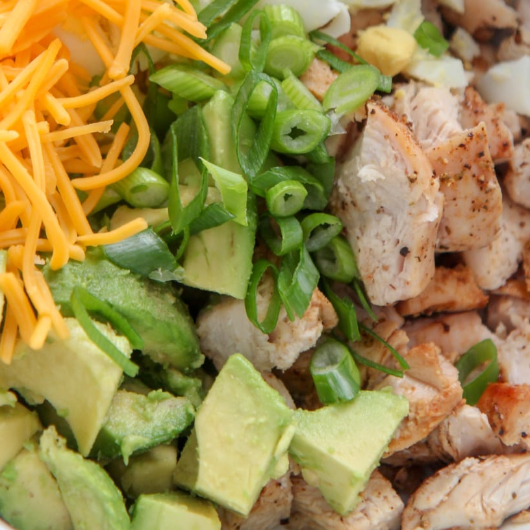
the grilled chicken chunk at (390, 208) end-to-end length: 5.2 cm
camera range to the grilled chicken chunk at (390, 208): 40.4 cm
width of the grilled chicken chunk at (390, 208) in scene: 2.8 cm
